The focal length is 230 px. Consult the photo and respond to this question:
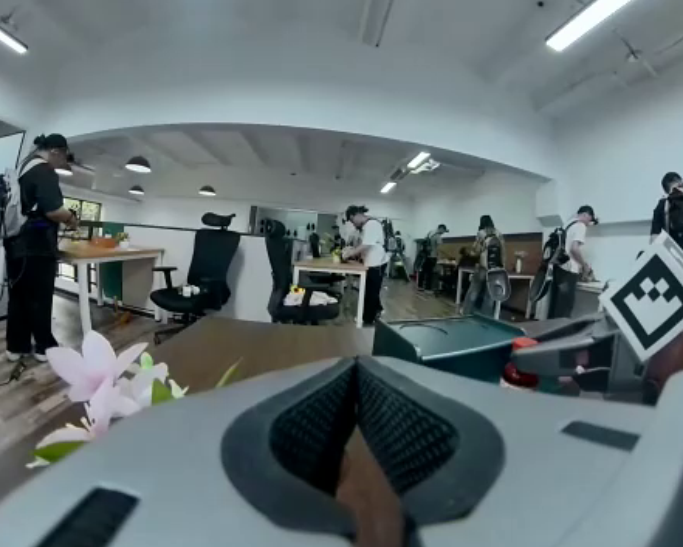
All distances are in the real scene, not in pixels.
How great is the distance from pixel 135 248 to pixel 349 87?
8.753 ft

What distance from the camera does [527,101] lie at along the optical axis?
84.70 inches

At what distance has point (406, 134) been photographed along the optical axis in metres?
2.16

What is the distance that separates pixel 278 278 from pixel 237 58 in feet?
8.23

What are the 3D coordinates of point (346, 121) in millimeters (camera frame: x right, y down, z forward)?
(35, -1556, 2096)

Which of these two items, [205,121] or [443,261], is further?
[443,261]

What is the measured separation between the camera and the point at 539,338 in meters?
0.24

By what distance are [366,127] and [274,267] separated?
1680mm

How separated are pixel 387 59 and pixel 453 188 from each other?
149.81 inches

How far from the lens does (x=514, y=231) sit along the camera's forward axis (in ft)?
11.32

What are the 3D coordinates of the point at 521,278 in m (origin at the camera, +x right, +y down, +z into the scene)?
(2.801, 0.142, 3.106)

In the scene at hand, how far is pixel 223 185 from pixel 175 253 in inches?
140.24

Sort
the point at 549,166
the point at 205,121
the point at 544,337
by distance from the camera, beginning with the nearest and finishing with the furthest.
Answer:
the point at 544,337
the point at 205,121
the point at 549,166

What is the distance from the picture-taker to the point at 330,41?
1.90m

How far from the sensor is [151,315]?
6.997 feet

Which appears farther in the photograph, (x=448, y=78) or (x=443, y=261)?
(x=443, y=261)

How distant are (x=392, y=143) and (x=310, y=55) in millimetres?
1391

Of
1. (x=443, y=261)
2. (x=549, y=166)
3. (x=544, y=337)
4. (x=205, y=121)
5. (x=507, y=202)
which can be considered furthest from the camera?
(x=443, y=261)

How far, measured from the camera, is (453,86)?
2085mm

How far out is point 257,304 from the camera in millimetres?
2213

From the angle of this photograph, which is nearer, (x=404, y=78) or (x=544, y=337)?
(x=544, y=337)

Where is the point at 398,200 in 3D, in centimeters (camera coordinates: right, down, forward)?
(134.6, -170.1, 519.1)

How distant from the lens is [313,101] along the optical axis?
203.5 cm
